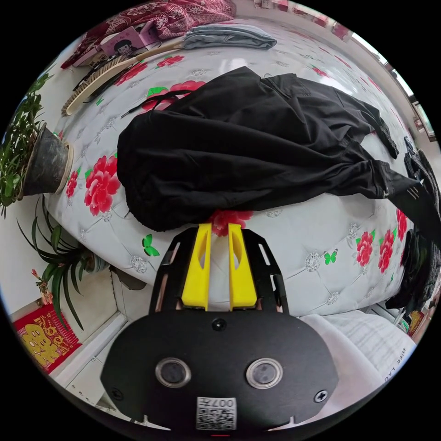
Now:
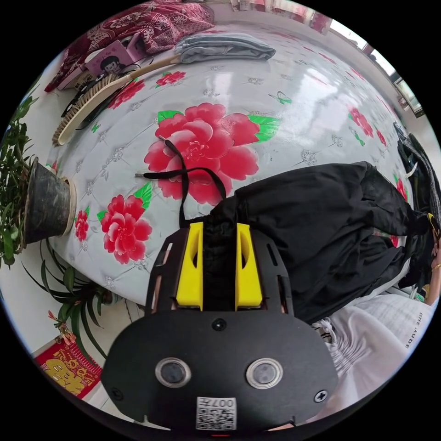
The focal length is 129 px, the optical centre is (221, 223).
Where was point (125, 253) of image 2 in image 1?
[97, 206]
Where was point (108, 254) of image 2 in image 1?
[86, 207]
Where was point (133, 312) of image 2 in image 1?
[117, 287]
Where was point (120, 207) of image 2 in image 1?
[102, 166]
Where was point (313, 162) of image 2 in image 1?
hidden
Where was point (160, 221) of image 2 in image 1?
hidden
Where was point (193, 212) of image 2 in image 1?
hidden
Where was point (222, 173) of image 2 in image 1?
hidden
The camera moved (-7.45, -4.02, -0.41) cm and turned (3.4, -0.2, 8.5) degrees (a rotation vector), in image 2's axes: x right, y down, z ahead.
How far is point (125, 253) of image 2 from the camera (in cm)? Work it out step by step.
In image 1: (97, 206)
Lens distortion: too large to triangulate
Depth ≈ 18.8 cm
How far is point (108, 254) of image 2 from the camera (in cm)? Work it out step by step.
In image 1: (86, 207)
Lens distortion: too large to triangulate
Depth ≈ 19.0 cm
